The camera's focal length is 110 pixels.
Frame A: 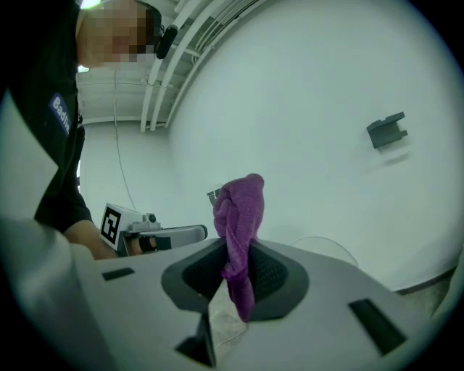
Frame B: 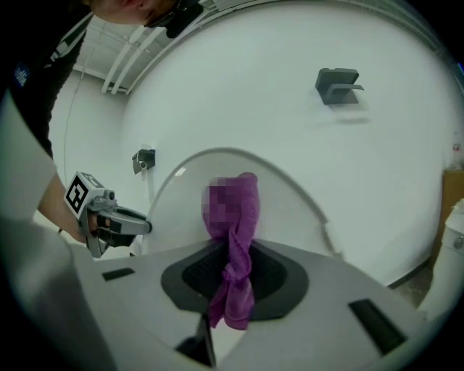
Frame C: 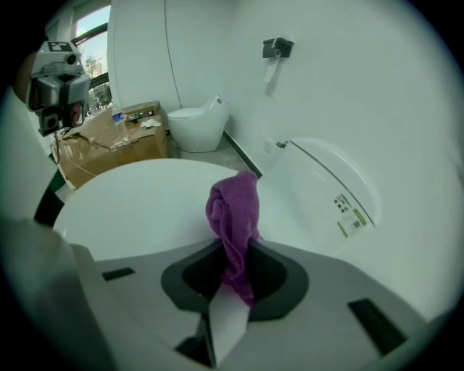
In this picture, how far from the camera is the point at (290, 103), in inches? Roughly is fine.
21 inches

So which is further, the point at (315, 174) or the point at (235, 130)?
the point at (235, 130)

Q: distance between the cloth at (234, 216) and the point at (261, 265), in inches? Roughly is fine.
2 inches

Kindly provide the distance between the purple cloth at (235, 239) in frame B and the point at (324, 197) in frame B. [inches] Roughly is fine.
14 inches

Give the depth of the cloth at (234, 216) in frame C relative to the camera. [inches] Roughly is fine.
4 inches

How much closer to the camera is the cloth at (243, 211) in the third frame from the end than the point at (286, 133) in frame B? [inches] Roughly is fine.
10 inches

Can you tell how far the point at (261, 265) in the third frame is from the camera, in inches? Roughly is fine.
3 inches

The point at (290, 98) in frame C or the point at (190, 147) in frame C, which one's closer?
the point at (290, 98) in frame C

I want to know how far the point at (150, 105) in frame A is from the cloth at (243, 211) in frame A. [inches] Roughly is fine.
88 inches

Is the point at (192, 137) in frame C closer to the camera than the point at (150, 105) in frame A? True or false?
true

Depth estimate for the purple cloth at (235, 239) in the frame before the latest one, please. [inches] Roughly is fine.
3 inches

